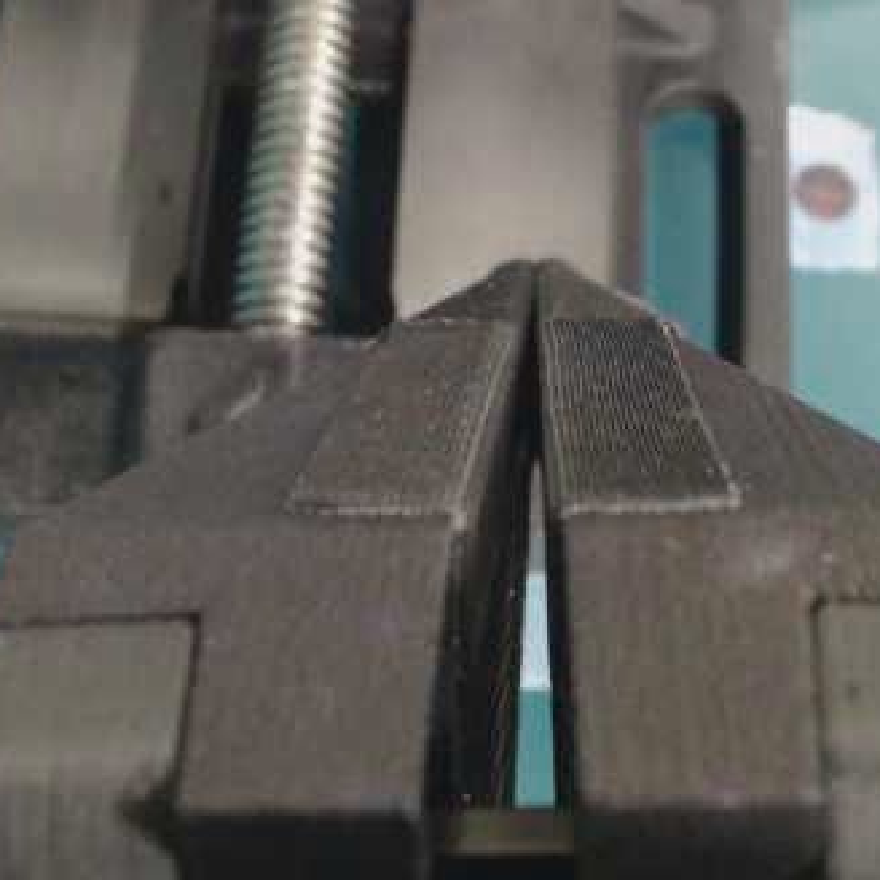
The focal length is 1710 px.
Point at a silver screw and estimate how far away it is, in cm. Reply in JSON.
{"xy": [291, 167], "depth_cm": 24.4}
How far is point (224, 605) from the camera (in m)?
0.09
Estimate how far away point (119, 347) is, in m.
0.25
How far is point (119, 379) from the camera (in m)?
0.25
